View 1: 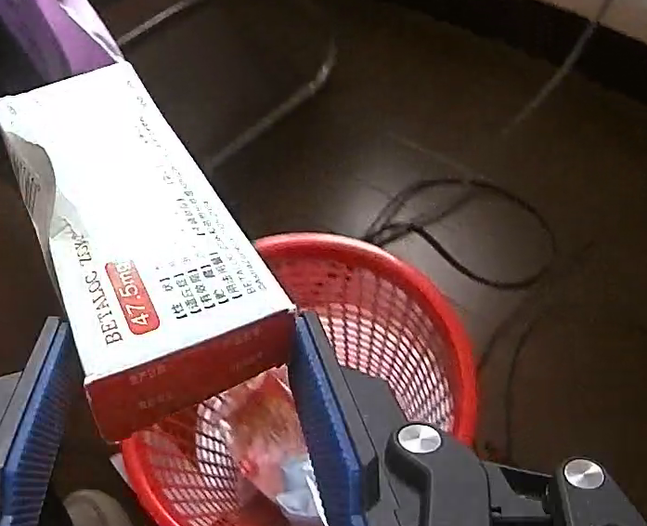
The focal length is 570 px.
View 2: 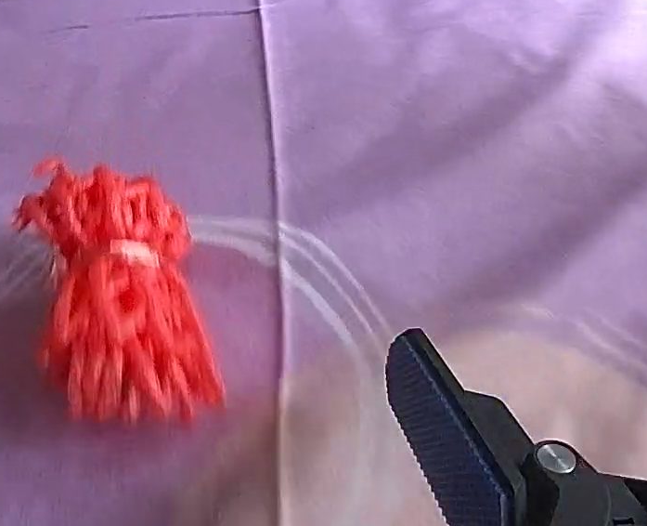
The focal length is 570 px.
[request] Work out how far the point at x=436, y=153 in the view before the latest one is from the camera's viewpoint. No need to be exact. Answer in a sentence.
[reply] The point at x=436, y=153 in the view before the latest one has a depth from the camera of 35 inches.
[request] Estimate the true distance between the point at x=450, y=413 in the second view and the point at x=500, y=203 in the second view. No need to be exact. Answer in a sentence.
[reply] Between the point at x=450, y=413 in the second view and the point at x=500, y=203 in the second view, the distance is 4 inches.
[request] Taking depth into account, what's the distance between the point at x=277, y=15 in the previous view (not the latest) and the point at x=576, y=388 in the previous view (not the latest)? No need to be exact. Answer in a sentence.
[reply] The point at x=277, y=15 in the previous view (not the latest) and the point at x=576, y=388 in the previous view (not the latest) are 34 inches apart.
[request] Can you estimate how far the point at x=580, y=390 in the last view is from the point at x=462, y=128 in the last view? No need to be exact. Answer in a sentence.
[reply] The point at x=580, y=390 in the last view lies at a distance from the point at x=462, y=128 in the last view of about 4 inches.
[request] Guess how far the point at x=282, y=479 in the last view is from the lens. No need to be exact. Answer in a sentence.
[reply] From where the picture was taken, the point at x=282, y=479 in the last view is about 5 inches away.
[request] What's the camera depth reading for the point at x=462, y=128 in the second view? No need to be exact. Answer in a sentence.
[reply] The camera is separated from the point at x=462, y=128 in the second view by 8 inches.
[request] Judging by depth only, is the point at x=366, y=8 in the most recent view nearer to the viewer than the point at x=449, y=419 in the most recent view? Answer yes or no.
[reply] no
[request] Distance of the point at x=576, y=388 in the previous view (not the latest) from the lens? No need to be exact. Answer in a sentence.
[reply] In camera coordinates, the point at x=576, y=388 in the previous view (not the latest) has a depth of 28 inches.
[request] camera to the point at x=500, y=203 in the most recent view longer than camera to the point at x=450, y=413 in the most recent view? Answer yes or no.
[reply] yes
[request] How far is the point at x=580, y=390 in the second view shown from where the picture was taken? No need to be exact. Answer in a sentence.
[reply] By my estimate, the point at x=580, y=390 in the second view shown is 6 inches from the camera.
